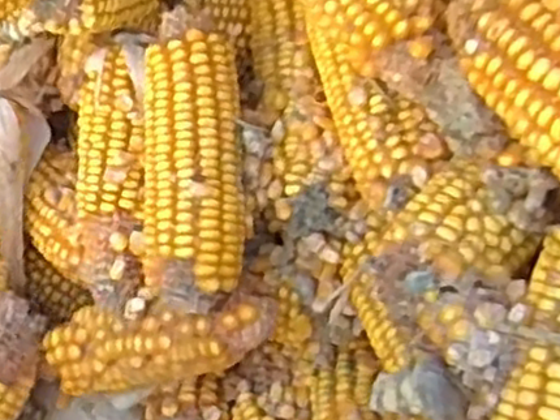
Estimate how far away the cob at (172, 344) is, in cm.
47.6
